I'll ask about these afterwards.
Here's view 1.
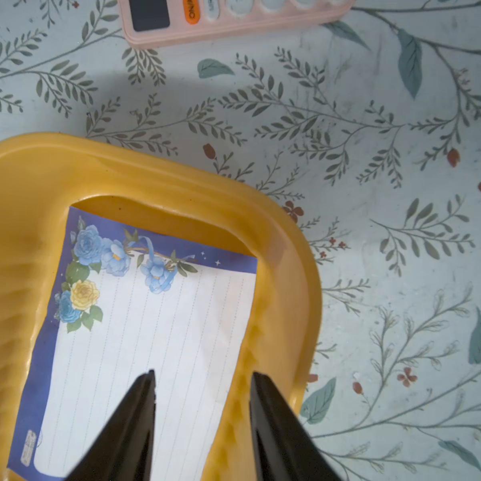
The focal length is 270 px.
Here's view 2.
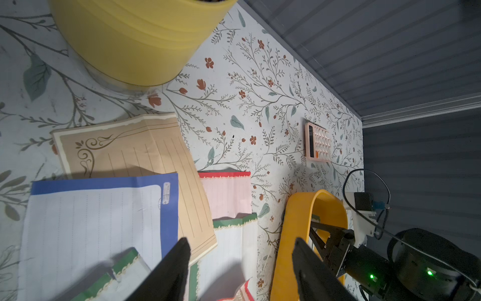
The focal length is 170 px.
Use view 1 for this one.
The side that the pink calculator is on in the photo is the left.
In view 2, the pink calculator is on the right.
